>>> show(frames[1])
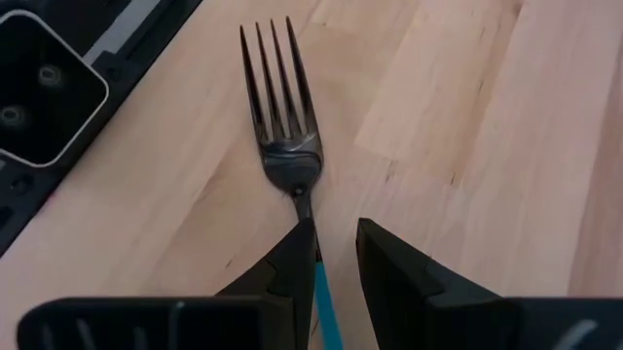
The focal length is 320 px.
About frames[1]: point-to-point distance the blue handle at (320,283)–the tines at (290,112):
64 mm
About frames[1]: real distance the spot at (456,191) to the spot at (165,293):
108 mm
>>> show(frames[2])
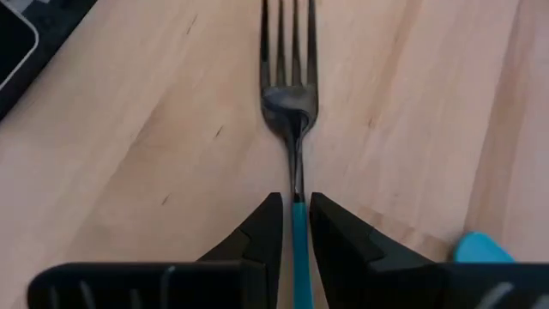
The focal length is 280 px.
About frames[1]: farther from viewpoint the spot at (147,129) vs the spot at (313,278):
the spot at (147,129)
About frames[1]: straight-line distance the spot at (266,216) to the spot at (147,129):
61 mm
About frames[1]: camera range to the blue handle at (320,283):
103 mm
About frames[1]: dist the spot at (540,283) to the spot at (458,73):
86 mm
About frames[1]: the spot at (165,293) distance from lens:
106 mm
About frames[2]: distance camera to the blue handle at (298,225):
97 mm
